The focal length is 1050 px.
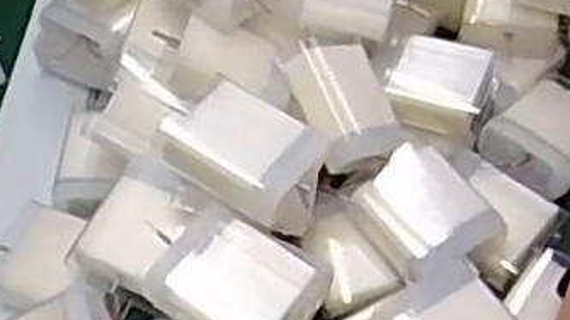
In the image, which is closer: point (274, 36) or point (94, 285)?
point (94, 285)

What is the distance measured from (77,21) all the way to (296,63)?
4.45 inches

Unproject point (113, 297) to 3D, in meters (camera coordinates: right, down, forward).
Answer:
(-0.063, 0.050, 0.385)

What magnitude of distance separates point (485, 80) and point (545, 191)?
53mm

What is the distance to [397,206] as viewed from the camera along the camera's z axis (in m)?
0.395

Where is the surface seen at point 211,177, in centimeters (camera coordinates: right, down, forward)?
(-2.5, 0.6, 36.5)

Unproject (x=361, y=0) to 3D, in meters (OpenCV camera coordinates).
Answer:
(0.031, -0.065, 0.431)

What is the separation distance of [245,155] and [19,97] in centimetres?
16.3

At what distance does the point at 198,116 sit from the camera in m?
0.374

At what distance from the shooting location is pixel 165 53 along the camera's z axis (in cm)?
41.2

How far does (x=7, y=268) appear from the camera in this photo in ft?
1.351

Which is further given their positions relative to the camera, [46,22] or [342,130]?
[46,22]

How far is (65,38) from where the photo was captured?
0.459 metres

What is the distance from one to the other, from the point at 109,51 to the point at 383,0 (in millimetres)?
120

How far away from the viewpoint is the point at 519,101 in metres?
0.445

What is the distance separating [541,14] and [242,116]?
149 millimetres

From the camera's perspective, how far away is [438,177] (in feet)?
1.320

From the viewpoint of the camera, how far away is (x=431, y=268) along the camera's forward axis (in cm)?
37.8

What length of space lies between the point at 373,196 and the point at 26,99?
0.182 metres

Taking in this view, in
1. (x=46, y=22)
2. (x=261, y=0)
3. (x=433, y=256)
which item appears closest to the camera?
(x=433, y=256)

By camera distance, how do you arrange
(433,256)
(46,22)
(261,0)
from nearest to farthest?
(433,256) < (261,0) < (46,22)

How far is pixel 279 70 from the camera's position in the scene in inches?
15.78

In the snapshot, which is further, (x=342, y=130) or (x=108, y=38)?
(x=108, y=38)
